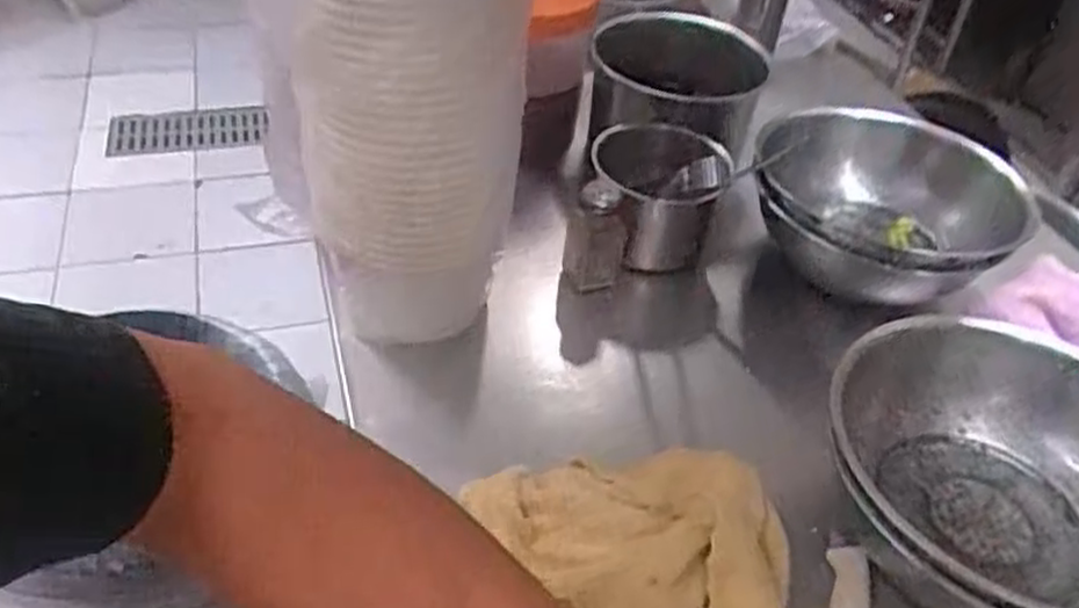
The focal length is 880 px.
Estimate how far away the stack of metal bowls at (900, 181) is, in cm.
76.3
